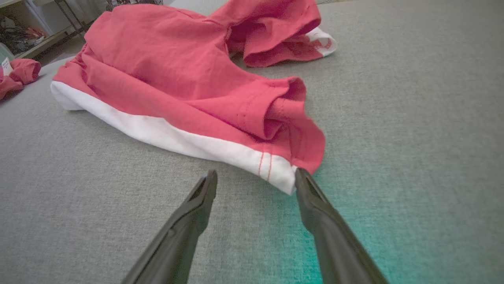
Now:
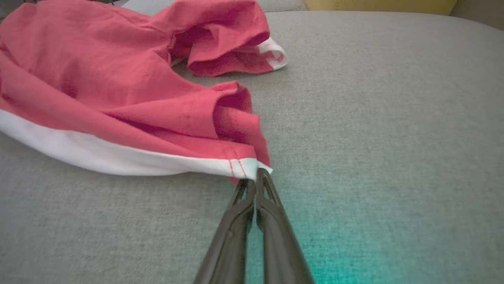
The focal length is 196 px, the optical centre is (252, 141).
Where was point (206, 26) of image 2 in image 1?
[260, 19]
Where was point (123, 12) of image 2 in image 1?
[184, 11]
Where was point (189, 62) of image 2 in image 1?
[245, 55]
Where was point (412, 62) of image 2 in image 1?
[461, 41]
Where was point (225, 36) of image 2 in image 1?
[278, 27]
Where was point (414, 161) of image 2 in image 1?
[474, 131]
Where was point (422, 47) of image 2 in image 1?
[468, 27]
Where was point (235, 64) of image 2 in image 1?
[285, 54]
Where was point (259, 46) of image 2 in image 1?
[308, 35]
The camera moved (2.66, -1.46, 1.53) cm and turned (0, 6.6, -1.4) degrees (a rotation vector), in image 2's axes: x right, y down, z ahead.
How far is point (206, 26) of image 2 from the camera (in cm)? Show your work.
Match in image 1: (260, 19)
Lens distortion: small
Corrected for the turn = (260, 19) rotated by (0, -6.6, 1.4) degrees = (240, 19)
Parallax in x = 240 - 206 = 34 px
Pixels from centre = 240 - 252 = -12 px
Depth = (focal length * move right - pixels from centre * move ahead) / parallax = (196 * 2.66 - (-12) * 1.53) / 34 = (521.36 - (-18.36)) / 34 = 539.72 / 34 = 15.9 cm
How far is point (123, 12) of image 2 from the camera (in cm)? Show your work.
Match in image 1: (184, 11)
Lens distortion: too large to triangulate
Estimated depth ~ 15.4 cm
